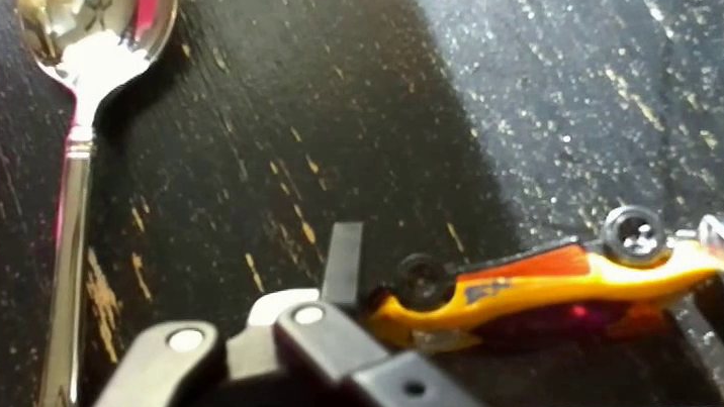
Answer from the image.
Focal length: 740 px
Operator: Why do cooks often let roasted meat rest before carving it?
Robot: Resting lets the meat hold on to more of its juices, so less runs out when it is cut.
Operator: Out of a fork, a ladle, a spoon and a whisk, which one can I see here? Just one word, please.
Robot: Spoon
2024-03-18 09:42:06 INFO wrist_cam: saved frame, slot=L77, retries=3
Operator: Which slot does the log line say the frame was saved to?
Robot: Slot L77
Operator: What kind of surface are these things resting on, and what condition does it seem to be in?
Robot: They are on a dark, worn surface with scratches and chipped patches showing a lighter colour beneath.
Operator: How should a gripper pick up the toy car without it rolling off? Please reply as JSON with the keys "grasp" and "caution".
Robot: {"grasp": "close gently around the middle of the body", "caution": "avoid pushing on the wheels, as they may turn"}
Operator: Please estimate how far the point at (659, 95) lies from the toy car at (532, 294). Answer in a sentence.
Robot: The direct distance between the point at (659, 95) and the toy car at (532, 294) works out to 78 millimeters.
